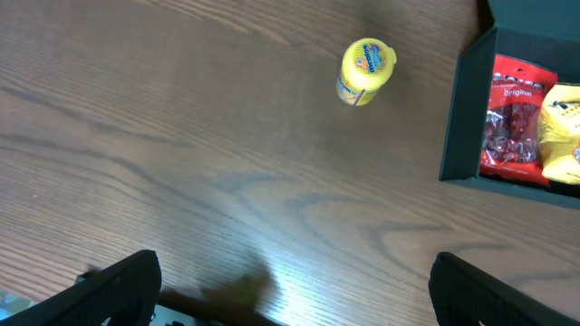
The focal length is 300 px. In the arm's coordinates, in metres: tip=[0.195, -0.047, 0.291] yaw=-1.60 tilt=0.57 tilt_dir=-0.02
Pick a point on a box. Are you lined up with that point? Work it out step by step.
Box: pixel (532, 34)
Where the gripper would land: (290, 214)
Offset right in the image ≈ 0.270 m
Offset up in the image ≈ 0.208 m
Image right, in the arm's axes = (cos(yaw), sin(yaw)) = (cos(-1.60), sin(-1.60)) = (-0.029, -1.000)
Image up, in the arm's axes = (-sin(yaw), cos(yaw)) = (1.000, -0.029)
Move = offset right × image right + offset up × image up = 0.270 × (-0.029, -1.000) + 0.208 × (1.000, -0.029) = (0.200, -0.276) m
Target = tip + move = (0.195, -0.047) + (0.200, -0.276) = (0.395, -0.323) m
Distance to move = √(0.200² + (-0.276)²) = 0.341 m
Lined up (within 0.02 m)? 0.341 ≥ 0.02, so no
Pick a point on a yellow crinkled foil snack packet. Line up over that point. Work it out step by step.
Yellow crinkled foil snack packet: pixel (558, 129)
Where the gripper would land: (290, 214)
Offset right in the image ≈ 0.336 m
Offset up in the image ≈ 0.111 m
Image right, in the arm's axes = (cos(yaw), sin(yaw)) = (cos(-1.60), sin(-1.60)) = (-0.029, -1.000)
Image up, in the arm's axes = (-sin(yaw), cos(yaw)) = (1.000, -0.029)
Move = offset right × image right + offset up × image up = 0.336 × (-0.029, -1.000) + 0.111 × (1.000, -0.029) = (0.101, -0.339) m
Target = tip + move = (0.195, -0.047) + (0.101, -0.339) = (0.296, -0.386) m
Distance to move = √(0.101² + (-0.339)²) = 0.354 m
Lined up already (within 0.02 m)? 0.354 ≥ 0.02, so no
